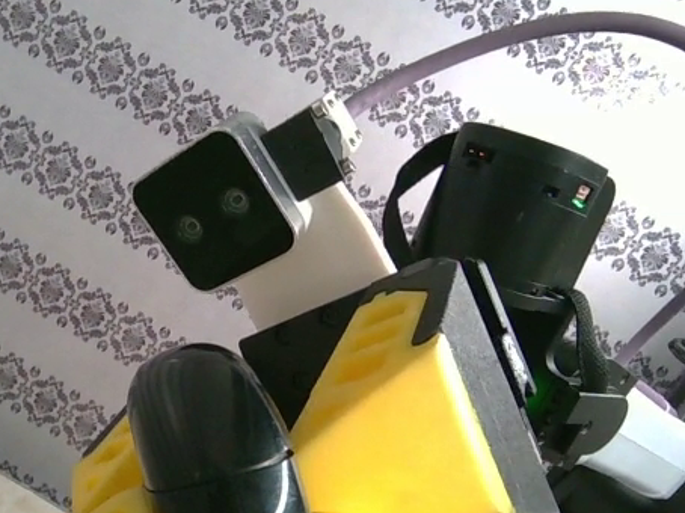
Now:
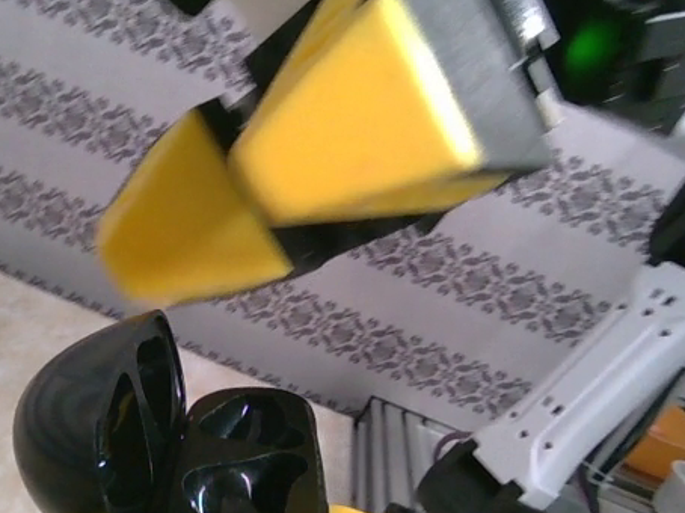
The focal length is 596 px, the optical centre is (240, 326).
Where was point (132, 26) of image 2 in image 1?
[85, 197]
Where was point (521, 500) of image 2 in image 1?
out of view
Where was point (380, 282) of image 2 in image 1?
hidden
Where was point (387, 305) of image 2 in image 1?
hidden
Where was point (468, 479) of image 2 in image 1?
out of view
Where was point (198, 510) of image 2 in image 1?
moved
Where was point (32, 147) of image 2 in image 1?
out of view
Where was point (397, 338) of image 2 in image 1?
out of view
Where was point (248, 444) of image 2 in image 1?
on the gripper
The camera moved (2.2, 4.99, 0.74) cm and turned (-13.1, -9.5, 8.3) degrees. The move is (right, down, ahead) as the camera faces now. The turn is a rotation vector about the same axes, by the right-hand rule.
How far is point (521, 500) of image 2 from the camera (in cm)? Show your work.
Same point in image 1: out of view, so can't triangulate
Depth by eye ≈ 42.6 cm
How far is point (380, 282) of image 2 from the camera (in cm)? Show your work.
Same point in image 1: hidden, so can't triangulate
Depth by eye ≈ 74.6 cm
